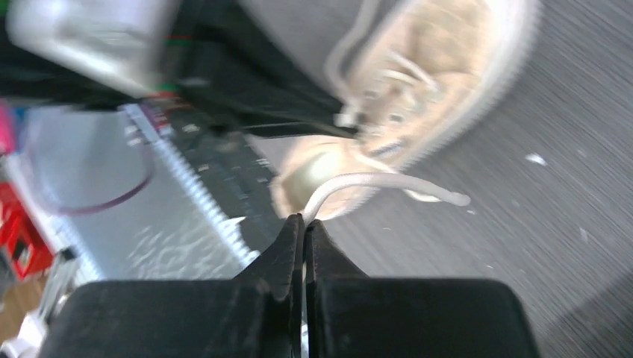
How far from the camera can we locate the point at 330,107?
208 millimetres

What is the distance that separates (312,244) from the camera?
10.5 centimetres

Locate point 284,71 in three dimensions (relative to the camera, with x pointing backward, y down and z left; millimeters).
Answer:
(-186, -65, 16)

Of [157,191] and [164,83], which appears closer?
[164,83]

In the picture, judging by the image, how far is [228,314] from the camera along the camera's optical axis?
0.033 metres

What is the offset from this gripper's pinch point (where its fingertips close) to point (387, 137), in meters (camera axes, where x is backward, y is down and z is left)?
(-0.092, -0.052, -0.059)

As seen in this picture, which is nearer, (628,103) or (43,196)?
(628,103)

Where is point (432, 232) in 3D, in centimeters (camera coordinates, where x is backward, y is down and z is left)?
(-29.4, 4.5, -10.9)

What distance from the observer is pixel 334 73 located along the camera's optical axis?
31.2cm

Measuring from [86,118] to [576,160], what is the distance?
670 millimetres

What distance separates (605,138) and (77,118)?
0.713m

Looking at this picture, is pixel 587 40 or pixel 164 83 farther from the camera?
pixel 587 40

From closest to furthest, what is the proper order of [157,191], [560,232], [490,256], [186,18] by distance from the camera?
[186,18] < [560,232] < [490,256] < [157,191]

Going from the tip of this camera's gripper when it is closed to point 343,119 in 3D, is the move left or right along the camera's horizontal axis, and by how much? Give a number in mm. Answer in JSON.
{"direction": "right", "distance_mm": 24}

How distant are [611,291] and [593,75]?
157mm

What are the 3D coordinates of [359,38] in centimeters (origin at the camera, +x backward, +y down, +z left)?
(-29.4, -13.3, -4.3)

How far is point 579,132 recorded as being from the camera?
22.8 centimetres

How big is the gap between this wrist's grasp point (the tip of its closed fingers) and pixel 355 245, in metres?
0.198

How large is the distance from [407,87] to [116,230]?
0.553 meters

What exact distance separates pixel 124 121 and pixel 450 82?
0.473m

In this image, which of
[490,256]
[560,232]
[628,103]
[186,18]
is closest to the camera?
[186,18]

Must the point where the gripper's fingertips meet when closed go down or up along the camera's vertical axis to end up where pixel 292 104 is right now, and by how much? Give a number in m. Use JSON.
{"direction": "up", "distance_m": 0.065}

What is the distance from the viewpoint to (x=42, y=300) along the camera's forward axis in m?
0.742

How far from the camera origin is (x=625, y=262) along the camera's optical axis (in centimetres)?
22.9

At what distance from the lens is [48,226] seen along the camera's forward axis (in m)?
0.711

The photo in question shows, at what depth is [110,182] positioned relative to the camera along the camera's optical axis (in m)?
0.548

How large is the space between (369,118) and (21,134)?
80.0 cm
